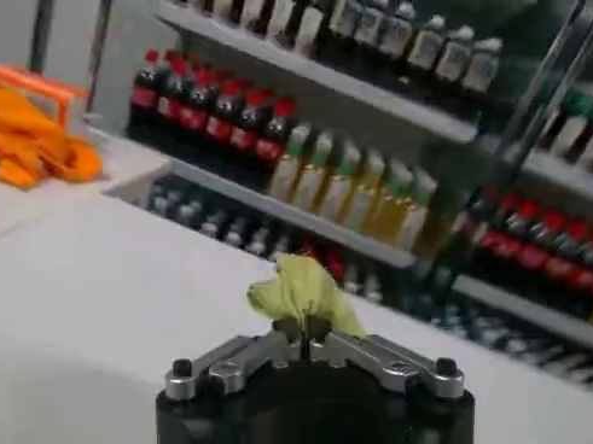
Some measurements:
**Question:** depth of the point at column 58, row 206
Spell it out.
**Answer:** Forty-eight centimetres

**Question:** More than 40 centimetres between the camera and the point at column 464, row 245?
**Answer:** Yep

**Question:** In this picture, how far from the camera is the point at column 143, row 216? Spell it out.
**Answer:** Fifty-five centimetres

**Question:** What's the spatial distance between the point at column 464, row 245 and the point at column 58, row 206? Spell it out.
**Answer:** Eighty-six centimetres

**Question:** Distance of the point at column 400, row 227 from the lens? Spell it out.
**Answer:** One hundred ten centimetres

